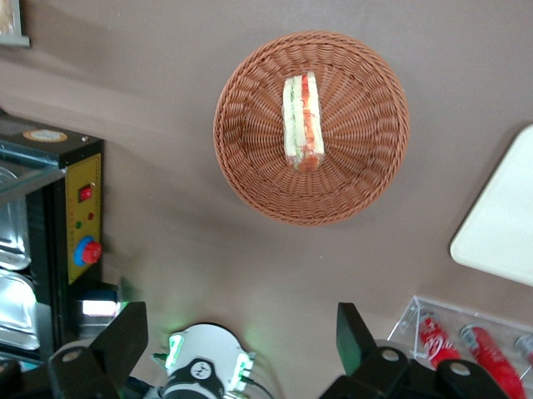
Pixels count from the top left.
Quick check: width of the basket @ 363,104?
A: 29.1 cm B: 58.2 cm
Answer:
A
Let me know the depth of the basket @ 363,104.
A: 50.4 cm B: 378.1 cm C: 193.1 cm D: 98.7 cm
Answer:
A
